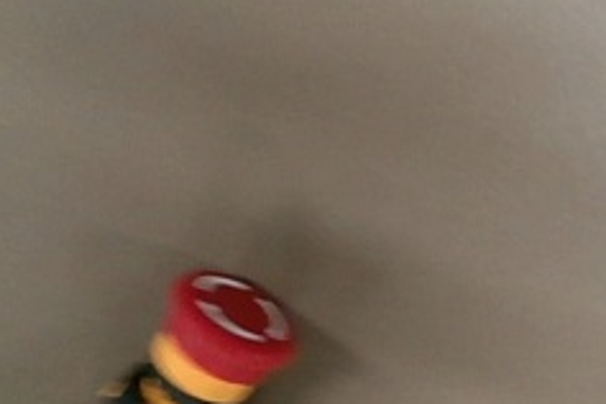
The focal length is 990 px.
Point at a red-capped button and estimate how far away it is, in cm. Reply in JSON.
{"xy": [228, 323], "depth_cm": 27.0}
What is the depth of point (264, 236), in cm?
29.1
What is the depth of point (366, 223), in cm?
28.7
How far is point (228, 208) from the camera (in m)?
0.29
